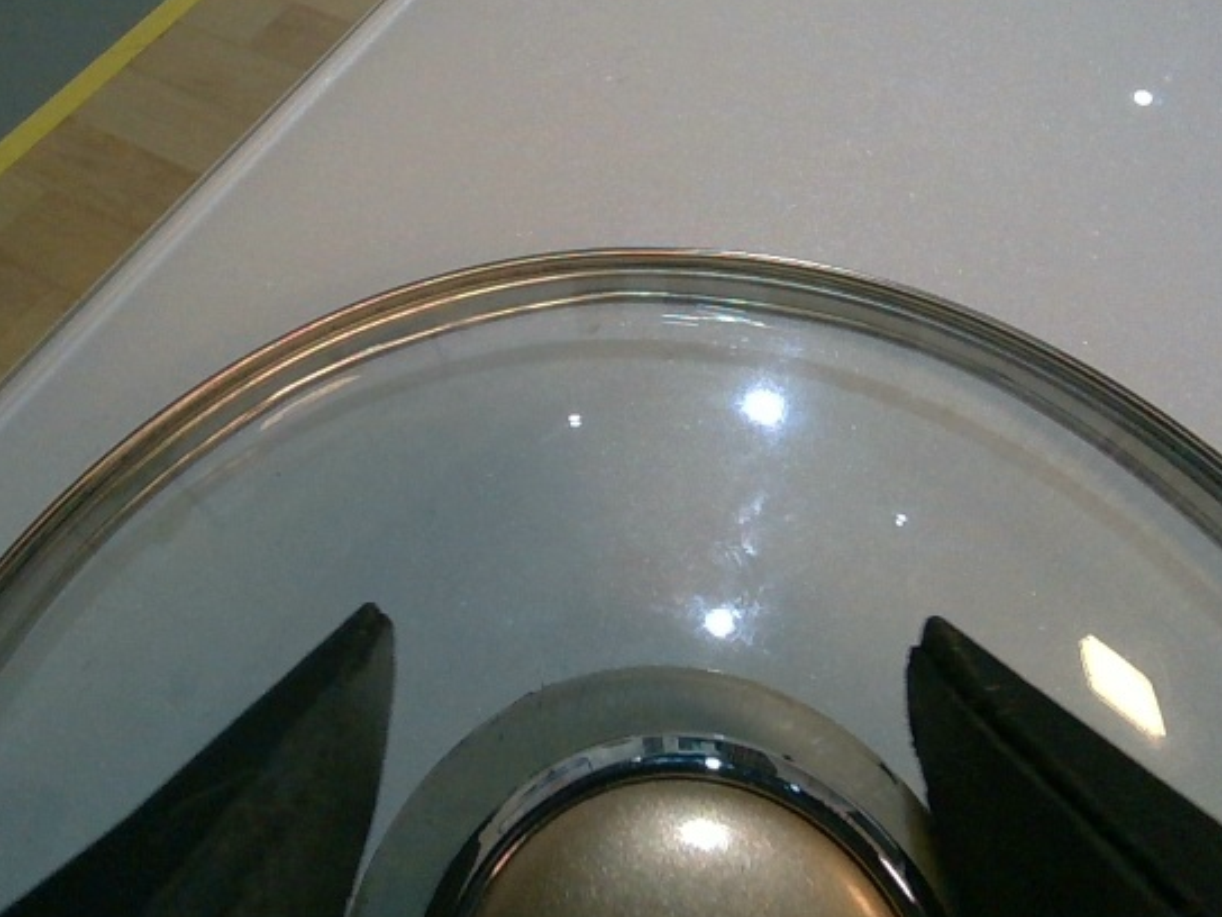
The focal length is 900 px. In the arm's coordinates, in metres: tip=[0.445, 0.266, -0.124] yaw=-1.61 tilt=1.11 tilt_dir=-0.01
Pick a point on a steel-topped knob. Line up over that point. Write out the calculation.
Steel-topped knob: pixel (681, 888)
Spot straight below the gripper: (629, 751)
Error right in the image ≈ 0.000 m
Error up in the image ≈ -0.028 m
Image right, in the arm's axes = (cos(yaw), sin(yaw)) = (cos(-1.61), sin(-1.61)) = (-0.039, -0.999)
Image up, in the arm's axes = (-sin(yaw), cos(yaw)) = (0.999, -0.039)
Move = error right × image right + error up × image up = 0.000 × (-0.039, -0.999) + (-0.028) × (0.999, -0.039) = (-0.028, 0.001) m
New position = tip + move = (0.445, 0.266) + (-0.028, 0.001) = (0.417, 0.267) m
Length of the move = √((-0.028)² + 0.001²) = 0.028 m
Lined up before the move (within 0.02 m)? 0.028 ≥ 0.02, so no
